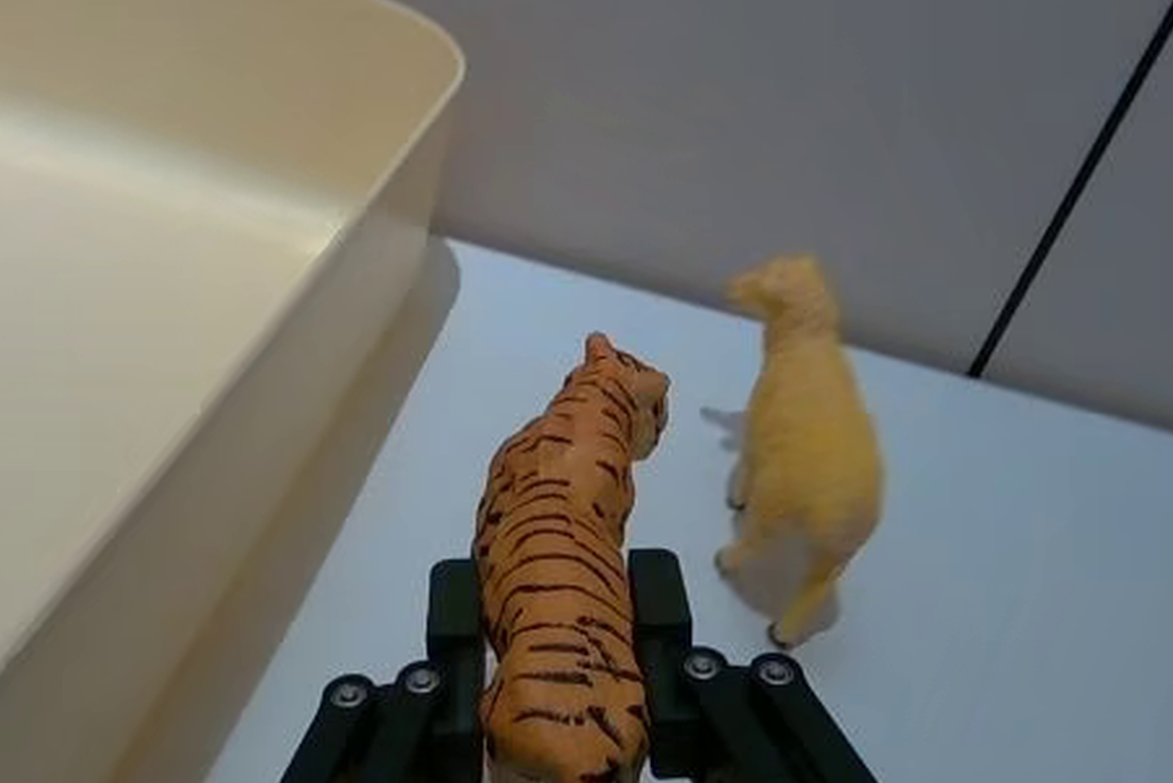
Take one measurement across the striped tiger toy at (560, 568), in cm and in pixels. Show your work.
Real size ≈ 2.4 cm
Edges: (473, 563), (624, 572)
Apparent size = √((624 - 473)² + (572 - 563)²) = 151 px
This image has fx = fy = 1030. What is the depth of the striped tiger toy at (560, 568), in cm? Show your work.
Depth = focal length × real size / apparent size = 1030 × 2.4 / 151 = 16.4 cm
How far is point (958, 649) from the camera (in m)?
0.282
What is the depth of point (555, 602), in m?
0.152
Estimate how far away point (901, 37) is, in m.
0.324
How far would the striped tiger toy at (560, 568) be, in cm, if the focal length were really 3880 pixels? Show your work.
Depth = focal length × real size / apparent size = 3880 × 2.4 / 151 = 61.7 cm
